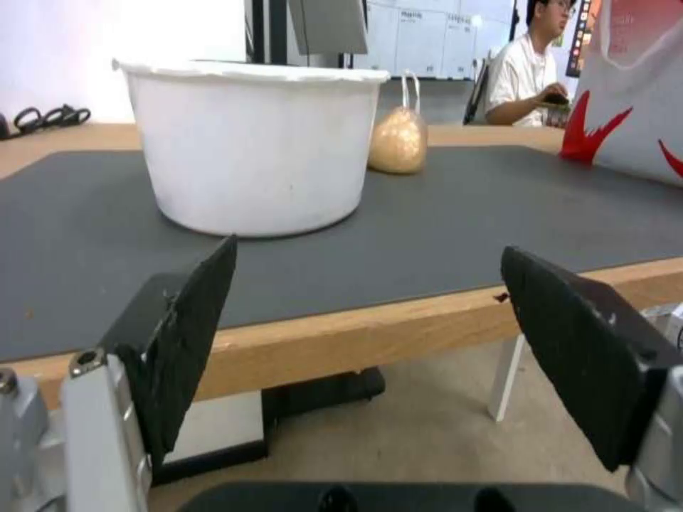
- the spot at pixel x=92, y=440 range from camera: 6.3 centimetres.
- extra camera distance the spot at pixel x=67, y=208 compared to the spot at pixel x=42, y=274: 8.9 centimetres.
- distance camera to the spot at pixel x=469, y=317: 22.5 centimetres.
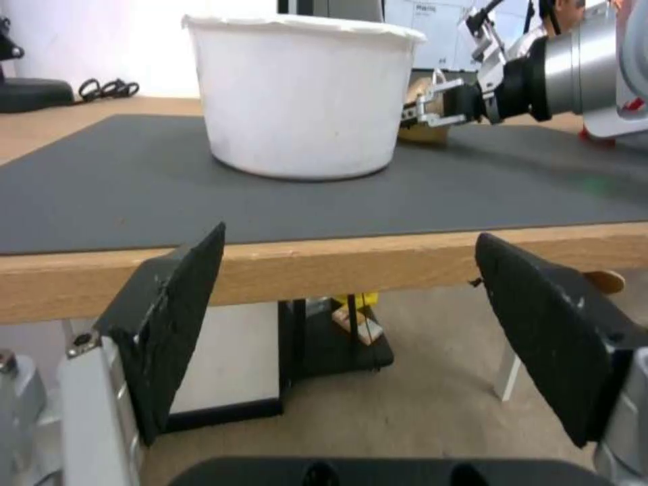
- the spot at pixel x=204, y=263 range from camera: 11.1 centimetres.
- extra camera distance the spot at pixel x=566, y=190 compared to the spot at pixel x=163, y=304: 23.4 centimetres.
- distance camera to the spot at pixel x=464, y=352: 137.7 centimetres.
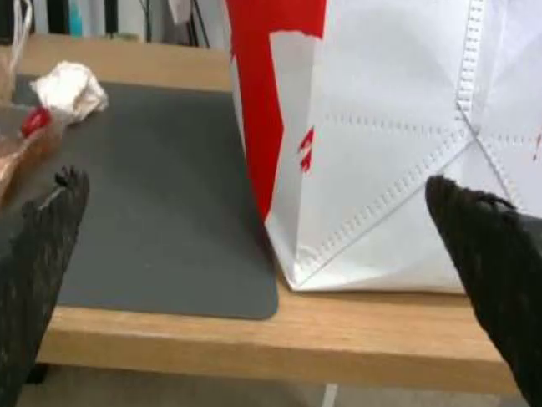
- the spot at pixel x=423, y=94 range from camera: 26.3 centimetres.
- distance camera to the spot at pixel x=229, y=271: 30.1 centimetres.
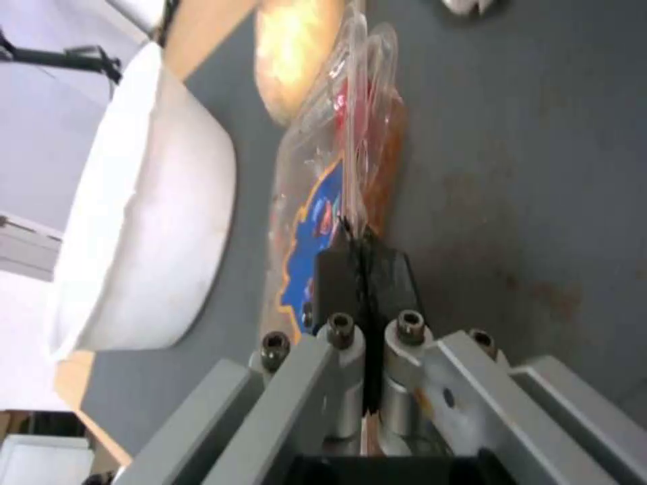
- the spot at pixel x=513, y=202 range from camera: 14.0 centimetres.
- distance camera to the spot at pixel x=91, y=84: 100.6 centimetres.
